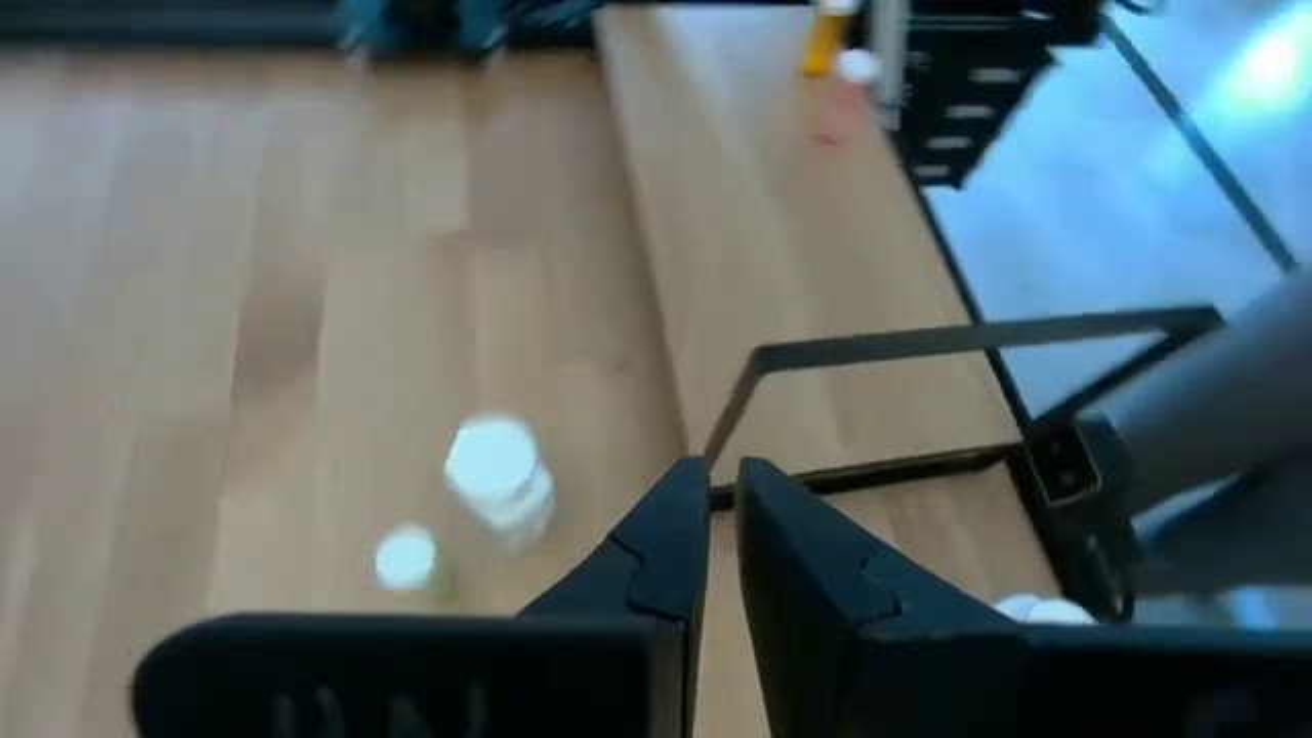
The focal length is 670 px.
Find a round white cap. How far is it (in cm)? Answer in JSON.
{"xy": [406, 550], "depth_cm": 30.3}
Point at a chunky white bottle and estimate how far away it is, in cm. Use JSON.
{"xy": [499, 478], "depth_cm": 30.2}
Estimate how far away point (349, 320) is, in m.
0.422
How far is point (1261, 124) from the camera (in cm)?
204.0
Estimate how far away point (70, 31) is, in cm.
49.2
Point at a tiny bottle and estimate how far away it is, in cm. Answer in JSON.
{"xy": [845, 101], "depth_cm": 46.2}
